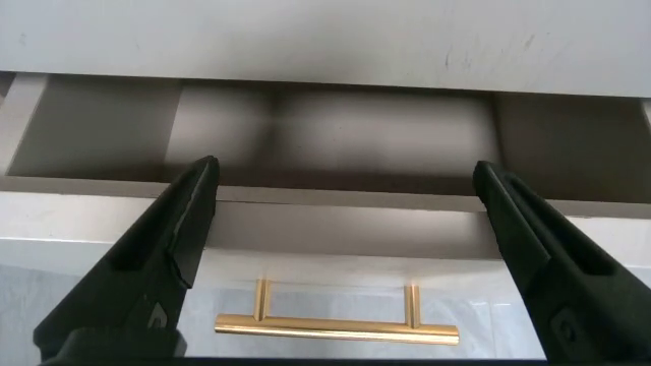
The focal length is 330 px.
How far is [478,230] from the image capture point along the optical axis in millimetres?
127
